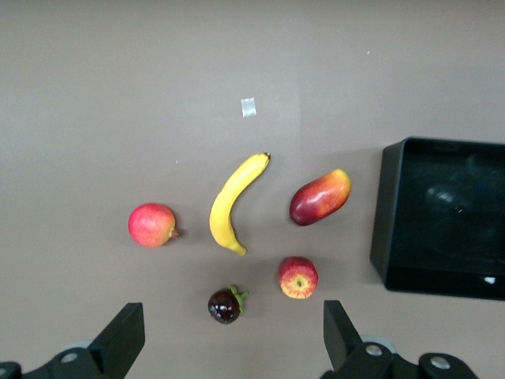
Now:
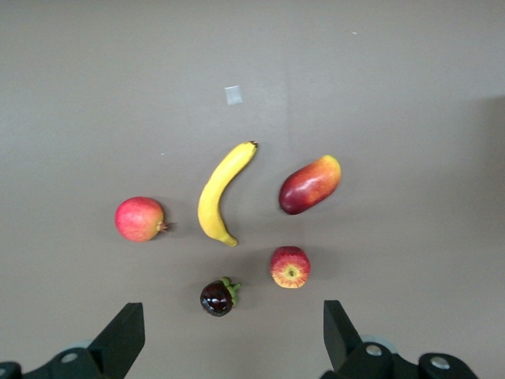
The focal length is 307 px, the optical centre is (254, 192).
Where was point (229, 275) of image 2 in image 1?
[237, 283]
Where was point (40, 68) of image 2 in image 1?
[62, 75]
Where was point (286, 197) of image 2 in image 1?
[297, 208]
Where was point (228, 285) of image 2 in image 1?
[236, 293]
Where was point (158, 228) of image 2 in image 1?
[170, 234]
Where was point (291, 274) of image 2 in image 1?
[299, 284]
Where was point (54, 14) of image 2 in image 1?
[78, 24]
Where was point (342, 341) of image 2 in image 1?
on the gripper
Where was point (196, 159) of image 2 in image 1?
[209, 168]
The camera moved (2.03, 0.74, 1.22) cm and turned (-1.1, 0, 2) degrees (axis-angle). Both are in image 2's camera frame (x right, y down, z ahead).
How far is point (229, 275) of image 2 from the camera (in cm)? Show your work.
Match in image 1: (237, 283)
Lens distortion: small
Without the rotation = (237, 283) rotated by (1.1, 0, -2) degrees = (240, 277)
Shift in x = 240 - 229 = 11 px
Pixels from centre = 240 - 254 = -14 px
Depth = (focal length * move right - pixels from centre * move ahead) / shift = (307 * 2.03 - (-14) * 1.22) / 11 = (623.21 - (-17.08)) / 11 = 640.29 / 11 = 58.2 cm
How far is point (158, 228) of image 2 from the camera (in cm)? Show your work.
Match in image 1: (170, 234)
Lens distortion: small
Without the rotation = (170, 234) rotated by (1.1, 0, -2) degrees = (172, 231)
Shift in x = 172 - 158 = 14 px
Pixels from centre = 172 - 254 = -82 px
Depth = (focal length * move right - pixels from centre * move ahead) / shift = (307 * 2.03 - (-82) * 1.22) / 14 = (623.21 - (-100.04)) / 14 = 723.25 / 14 = 51.7 cm
